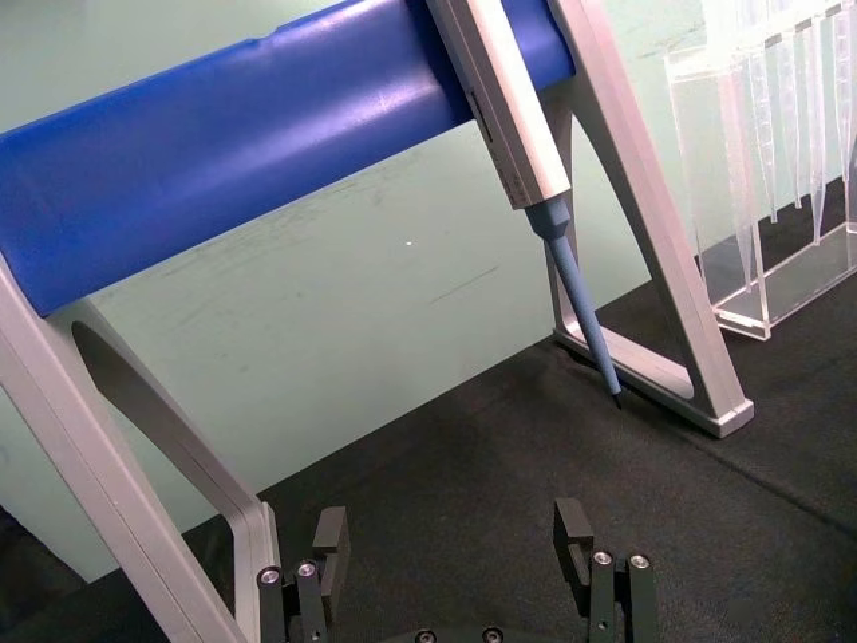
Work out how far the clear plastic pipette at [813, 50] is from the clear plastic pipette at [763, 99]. 1.8 in
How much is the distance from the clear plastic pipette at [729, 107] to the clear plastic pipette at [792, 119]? 5.4 in
